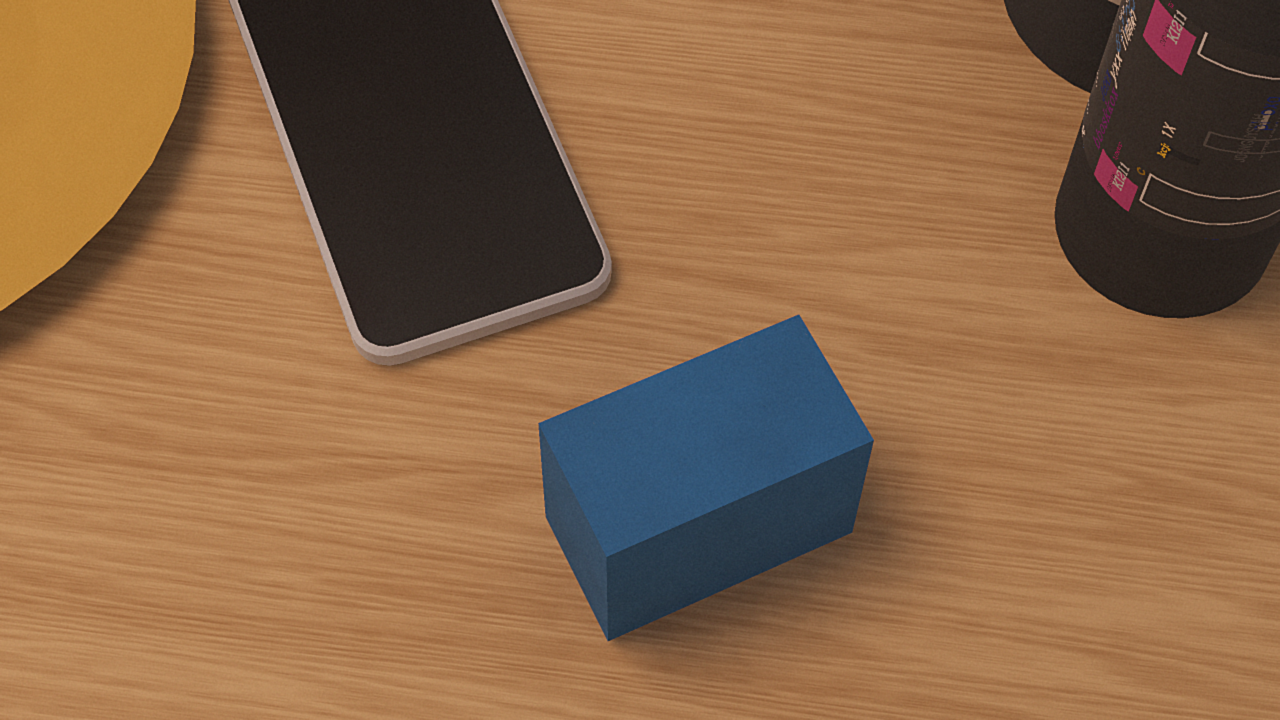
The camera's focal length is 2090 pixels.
Q: What is the distance between the spot at x=1080, y=239 and the block at x=703, y=475, measured point to point? Answer in a sentence.
A: The distance of the spot at x=1080, y=239 from the block at x=703, y=475 is about 5.6 in.
Q: The spot at x=505, y=176 and the block at x=703, y=475: which of them is farther from the lens? Answer in a sentence.
A: Of the spot at x=505, y=176 and the block at x=703, y=475, the camera is farther from the spot at x=505, y=176.
Q: how far between the spot at x=703, y=349 and the spot at x=1273, y=27
Answer in a sentence.
A: The spot at x=1273, y=27 lies at a distance from the spot at x=703, y=349 of about 6.8 in.
